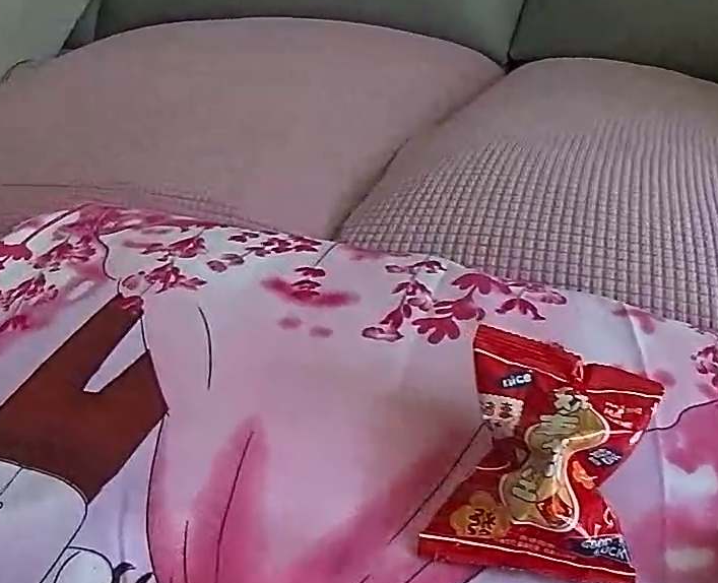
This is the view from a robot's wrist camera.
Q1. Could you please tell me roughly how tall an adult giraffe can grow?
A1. About 5 to 6 metres.

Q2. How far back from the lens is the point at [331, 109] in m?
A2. about 0.587 meters

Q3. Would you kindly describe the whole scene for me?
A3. A pink and white fabric printed with blossoms and dark outlines is spread across the foreground, with a small red packet resting on it towards the right. Behind it are pinkish sofa-like cushions, one of which has a grid-textured cover. Darker grey-green upholstery is visible along the top.

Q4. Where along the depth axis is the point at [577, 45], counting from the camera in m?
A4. about 0.770 meters

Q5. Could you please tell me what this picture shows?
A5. It shows a shiny red snack packet lying on a pink and white floral-patterned cloth, with a pinkish cushioned seat behind it.

